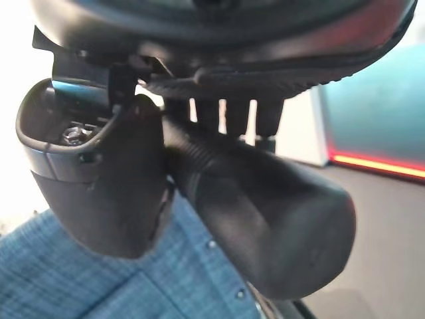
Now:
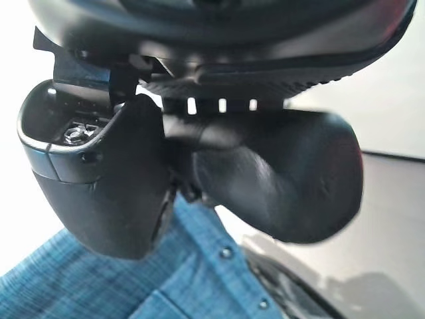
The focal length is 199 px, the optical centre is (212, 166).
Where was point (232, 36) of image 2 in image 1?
on the gripper
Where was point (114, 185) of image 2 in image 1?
on the gripper
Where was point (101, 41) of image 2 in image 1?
on the gripper
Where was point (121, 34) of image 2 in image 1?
on the gripper
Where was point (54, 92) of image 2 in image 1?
on the gripper
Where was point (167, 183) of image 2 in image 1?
on the gripper
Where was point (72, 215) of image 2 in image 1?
on the gripper
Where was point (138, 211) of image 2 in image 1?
on the gripper
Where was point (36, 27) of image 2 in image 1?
on the gripper
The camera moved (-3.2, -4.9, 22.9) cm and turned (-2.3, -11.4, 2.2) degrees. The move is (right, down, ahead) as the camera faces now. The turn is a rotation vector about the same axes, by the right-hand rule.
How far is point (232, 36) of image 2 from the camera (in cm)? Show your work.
Same point in image 1: it moves with the camera, so can't triangulate
Depth ≈ 4.4 cm
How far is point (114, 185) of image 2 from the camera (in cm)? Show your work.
Same point in image 1: it moves with the camera, so can't triangulate
Depth ≈ 6.7 cm
